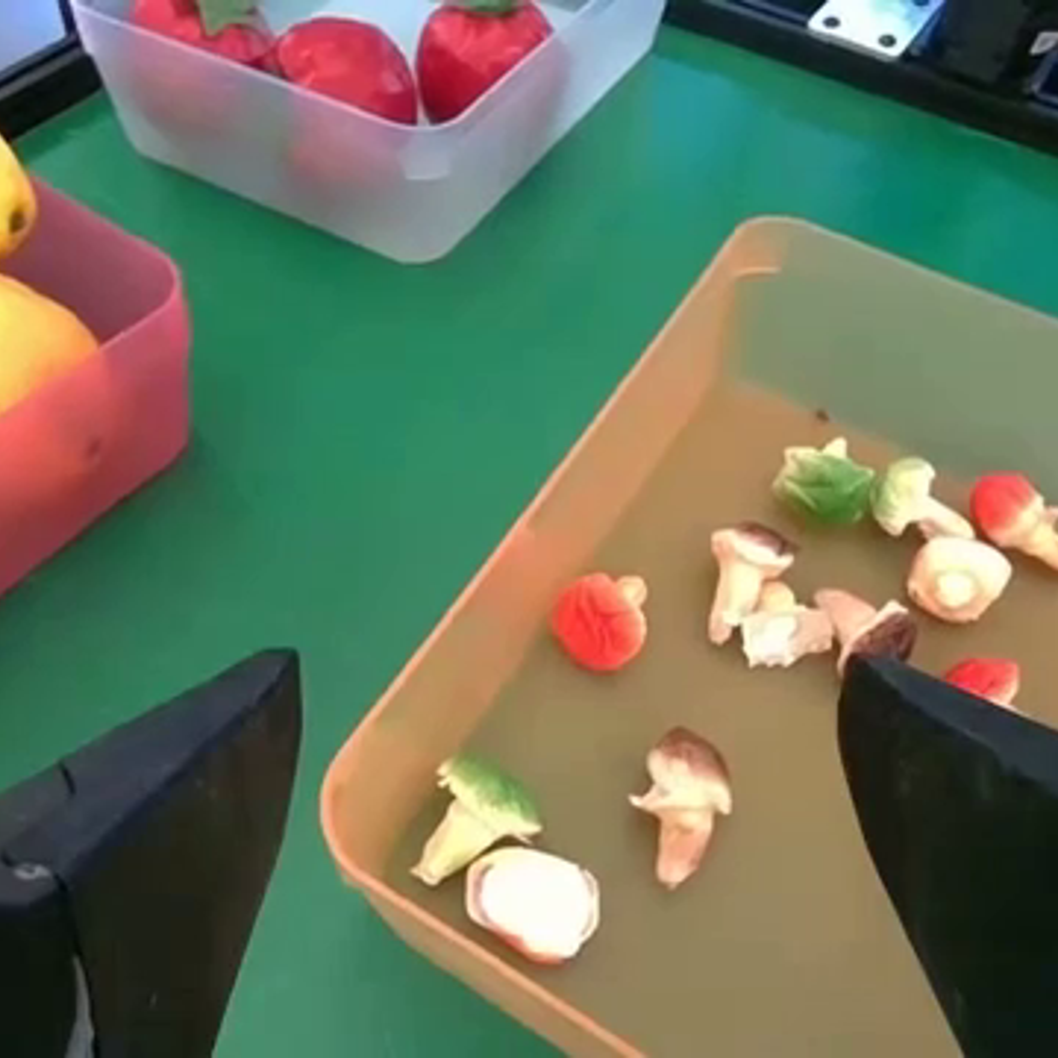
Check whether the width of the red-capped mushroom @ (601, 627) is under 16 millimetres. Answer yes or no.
No
